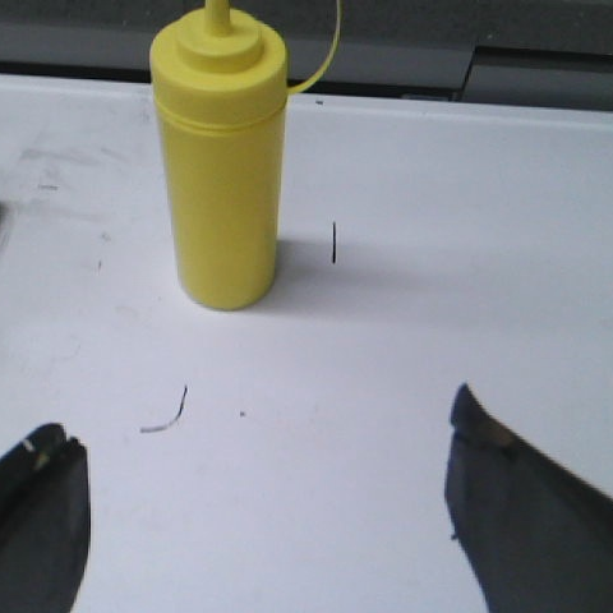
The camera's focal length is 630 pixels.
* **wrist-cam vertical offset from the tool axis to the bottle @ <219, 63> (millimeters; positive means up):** 68
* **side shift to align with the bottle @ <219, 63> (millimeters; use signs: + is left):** 17
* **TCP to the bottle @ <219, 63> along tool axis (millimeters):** 182
